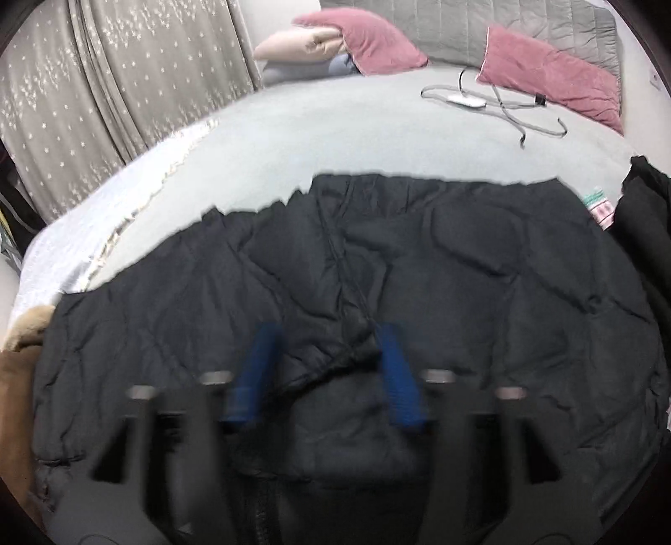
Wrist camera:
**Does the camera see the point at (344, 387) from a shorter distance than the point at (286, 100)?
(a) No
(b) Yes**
b

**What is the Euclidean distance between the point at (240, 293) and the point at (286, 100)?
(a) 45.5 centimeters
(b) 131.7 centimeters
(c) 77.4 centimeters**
c

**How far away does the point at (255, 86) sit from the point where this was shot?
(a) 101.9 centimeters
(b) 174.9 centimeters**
b

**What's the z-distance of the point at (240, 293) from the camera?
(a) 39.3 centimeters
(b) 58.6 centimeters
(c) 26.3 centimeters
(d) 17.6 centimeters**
d

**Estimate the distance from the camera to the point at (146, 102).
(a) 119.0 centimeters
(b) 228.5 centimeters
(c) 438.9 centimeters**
a

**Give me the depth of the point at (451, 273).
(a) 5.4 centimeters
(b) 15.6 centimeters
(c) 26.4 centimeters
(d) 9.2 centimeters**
b

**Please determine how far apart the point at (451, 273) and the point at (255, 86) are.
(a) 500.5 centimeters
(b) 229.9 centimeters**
b

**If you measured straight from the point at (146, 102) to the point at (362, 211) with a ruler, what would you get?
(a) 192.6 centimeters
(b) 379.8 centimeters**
a

